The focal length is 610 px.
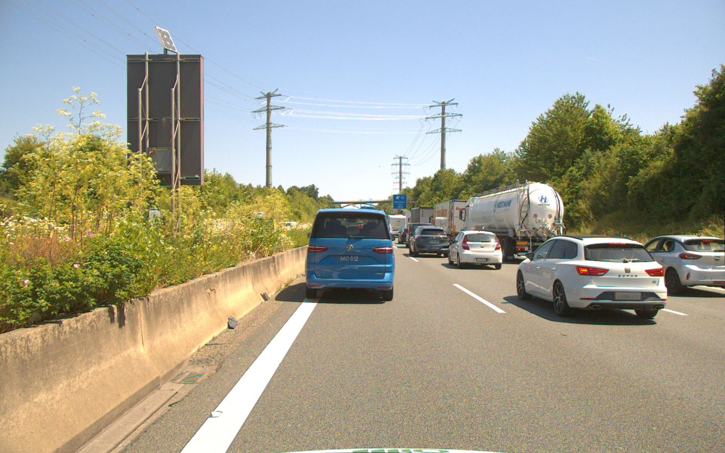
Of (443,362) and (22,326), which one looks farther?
(443,362)

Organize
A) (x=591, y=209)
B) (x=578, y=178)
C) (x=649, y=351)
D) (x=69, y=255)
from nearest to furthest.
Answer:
(x=69, y=255)
(x=649, y=351)
(x=591, y=209)
(x=578, y=178)

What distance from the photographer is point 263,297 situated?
39.9 ft

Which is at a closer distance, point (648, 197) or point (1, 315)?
point (1, 315)

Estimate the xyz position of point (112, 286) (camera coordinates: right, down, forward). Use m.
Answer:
(-2.24, 0.53, 5.32)

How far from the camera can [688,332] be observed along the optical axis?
9394 millimetres

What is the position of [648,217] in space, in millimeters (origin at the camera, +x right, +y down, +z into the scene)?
(18925, -372, 41134)

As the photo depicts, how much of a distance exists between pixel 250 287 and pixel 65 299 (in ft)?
23.2

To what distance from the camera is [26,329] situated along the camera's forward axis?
13.9ft

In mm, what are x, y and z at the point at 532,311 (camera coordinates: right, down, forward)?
(3111, 1609, 11571)

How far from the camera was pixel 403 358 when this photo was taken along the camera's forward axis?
7043mm

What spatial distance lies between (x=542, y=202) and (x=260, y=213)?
16661mm

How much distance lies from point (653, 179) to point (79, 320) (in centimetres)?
4175

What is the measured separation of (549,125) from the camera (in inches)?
2784

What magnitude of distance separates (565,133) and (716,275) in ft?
170

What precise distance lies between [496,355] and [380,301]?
5478 millimetres

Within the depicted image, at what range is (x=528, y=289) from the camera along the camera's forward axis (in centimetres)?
1328

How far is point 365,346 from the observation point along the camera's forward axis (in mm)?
7887

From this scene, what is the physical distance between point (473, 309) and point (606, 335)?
313 cm

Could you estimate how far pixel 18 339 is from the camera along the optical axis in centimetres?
389

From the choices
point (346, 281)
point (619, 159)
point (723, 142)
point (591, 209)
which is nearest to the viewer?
point (346, 281)

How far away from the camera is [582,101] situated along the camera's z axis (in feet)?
213

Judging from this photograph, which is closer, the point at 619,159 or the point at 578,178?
the point at 619,159
